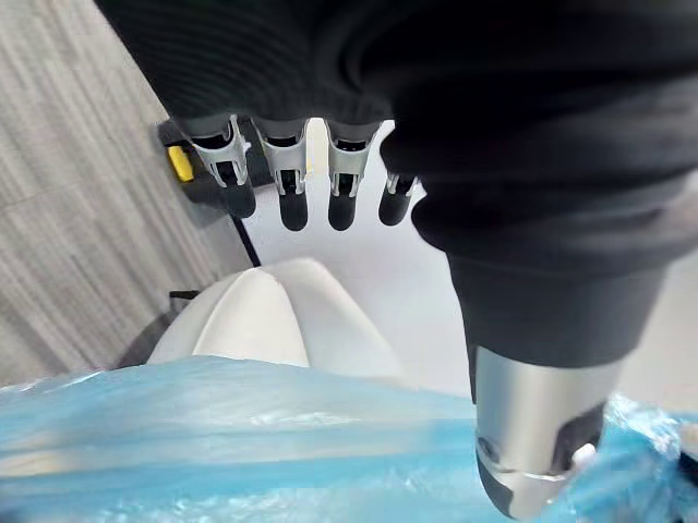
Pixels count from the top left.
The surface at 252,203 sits 17.7 cm from the camera.
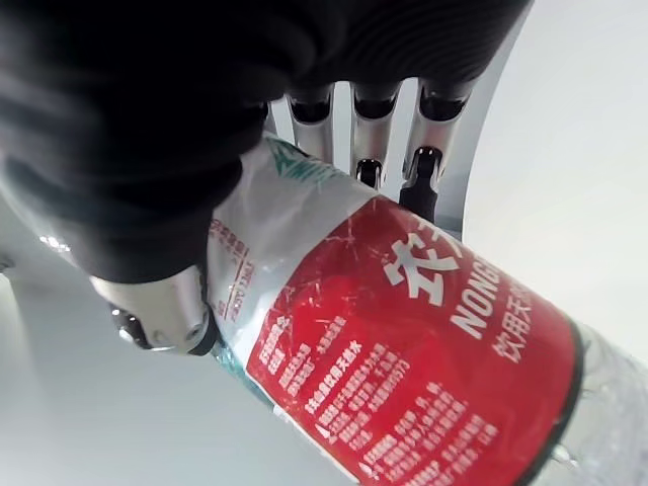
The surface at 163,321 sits 8.4 cm from the camera.
